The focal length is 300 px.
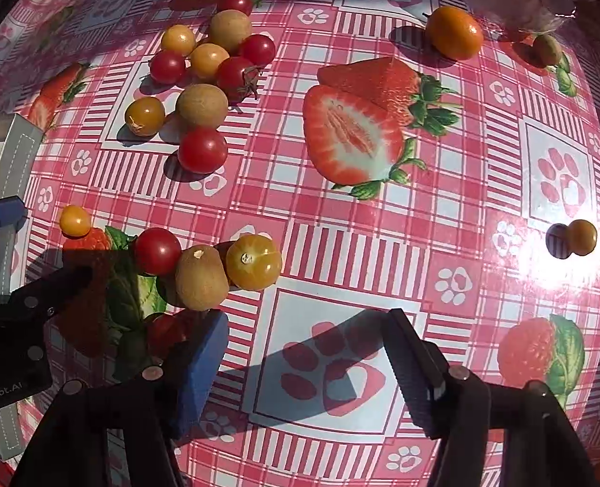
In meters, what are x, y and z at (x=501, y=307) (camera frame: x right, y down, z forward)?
(0.104, 0.034, 0.124)

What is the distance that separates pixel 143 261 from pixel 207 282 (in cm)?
3.6

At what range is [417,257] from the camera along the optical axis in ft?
0.427

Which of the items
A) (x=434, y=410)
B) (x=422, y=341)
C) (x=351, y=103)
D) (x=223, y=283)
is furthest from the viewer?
(x=351, y=103)

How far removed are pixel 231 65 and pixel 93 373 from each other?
19.1 centimetres

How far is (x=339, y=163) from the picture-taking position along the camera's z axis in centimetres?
13.6

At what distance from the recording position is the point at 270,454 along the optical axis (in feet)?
0.398

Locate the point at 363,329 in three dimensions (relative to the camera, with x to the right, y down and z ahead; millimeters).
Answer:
(28, 39, 126)

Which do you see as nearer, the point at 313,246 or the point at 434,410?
the point at 434,410

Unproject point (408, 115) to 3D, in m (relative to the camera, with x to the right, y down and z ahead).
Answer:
(0.057, -0.067, 0.138)

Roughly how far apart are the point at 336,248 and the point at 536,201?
0.123 meters

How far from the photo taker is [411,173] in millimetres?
134

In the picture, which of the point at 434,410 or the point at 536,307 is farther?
the point at 536,307

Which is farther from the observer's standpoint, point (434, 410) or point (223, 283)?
point (223, 283)

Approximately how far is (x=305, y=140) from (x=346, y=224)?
0.047 metres

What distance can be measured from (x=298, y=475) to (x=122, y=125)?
0.225 meters

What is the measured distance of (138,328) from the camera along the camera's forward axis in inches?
5.29

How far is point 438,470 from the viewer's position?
0.043 metres

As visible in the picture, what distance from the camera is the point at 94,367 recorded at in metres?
0.133

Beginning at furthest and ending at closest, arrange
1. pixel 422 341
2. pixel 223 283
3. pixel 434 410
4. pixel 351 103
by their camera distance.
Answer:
pixel 351 103 > pixel 223 283 > pixel 422 341 > pixel 434 410

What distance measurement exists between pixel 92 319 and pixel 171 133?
0.384 ft

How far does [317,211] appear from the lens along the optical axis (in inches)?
5.30

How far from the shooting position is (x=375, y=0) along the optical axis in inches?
5.90
